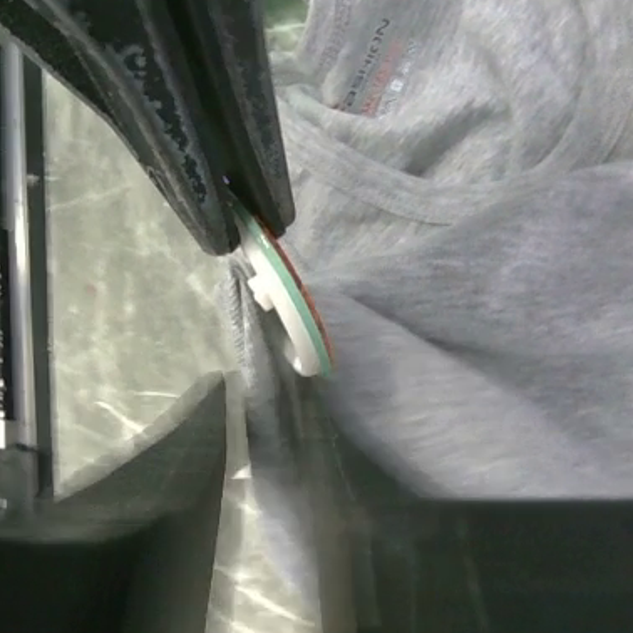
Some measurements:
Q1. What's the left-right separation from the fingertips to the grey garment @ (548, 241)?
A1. Right: 73 mm.

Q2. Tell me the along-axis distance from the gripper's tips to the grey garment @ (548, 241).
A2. About 41 mm.

